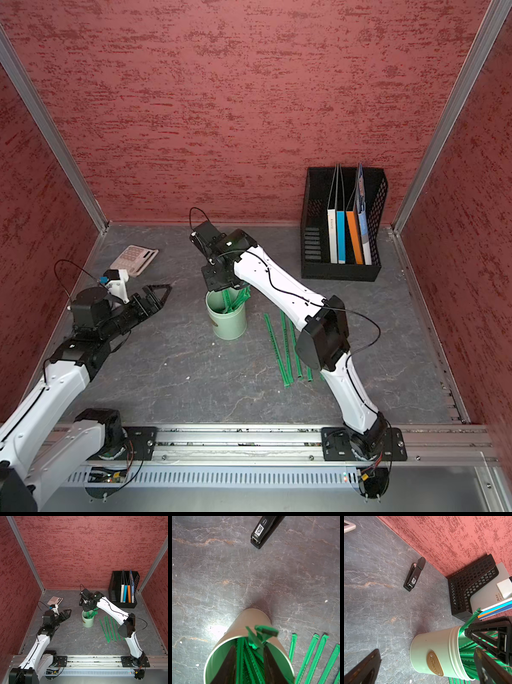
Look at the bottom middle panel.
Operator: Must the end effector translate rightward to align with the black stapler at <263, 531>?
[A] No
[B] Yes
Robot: B
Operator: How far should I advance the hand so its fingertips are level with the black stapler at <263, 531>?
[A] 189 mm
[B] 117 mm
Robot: A
